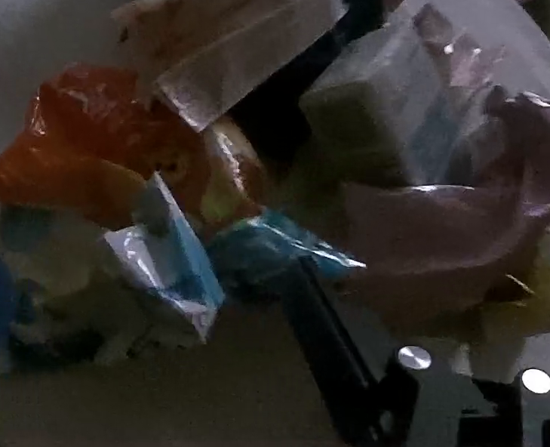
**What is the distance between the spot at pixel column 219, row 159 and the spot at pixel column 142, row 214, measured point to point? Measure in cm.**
approx. 3.3 centimetres

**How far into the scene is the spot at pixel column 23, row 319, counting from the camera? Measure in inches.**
approx. 5.6 inches

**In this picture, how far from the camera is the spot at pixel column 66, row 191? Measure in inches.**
approx. 5.7 inches

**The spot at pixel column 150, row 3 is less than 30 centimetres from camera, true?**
yes

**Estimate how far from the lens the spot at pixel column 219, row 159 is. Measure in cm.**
approx. 15.5 centimetres

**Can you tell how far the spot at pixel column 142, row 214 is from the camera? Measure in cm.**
approx. 13.8 centimetres

